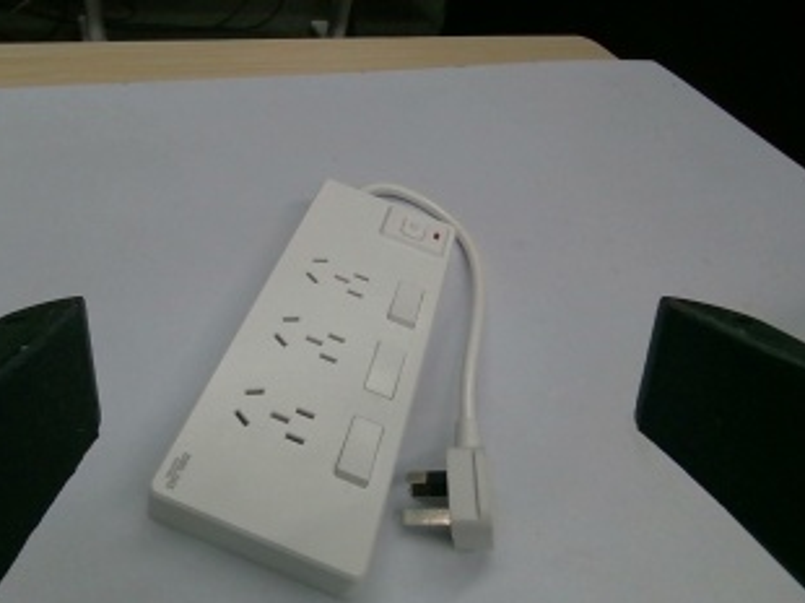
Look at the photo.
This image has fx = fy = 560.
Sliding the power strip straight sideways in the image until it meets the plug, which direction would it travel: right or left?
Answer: right
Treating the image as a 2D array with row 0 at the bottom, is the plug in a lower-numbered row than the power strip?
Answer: yes
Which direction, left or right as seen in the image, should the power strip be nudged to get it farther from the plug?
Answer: left
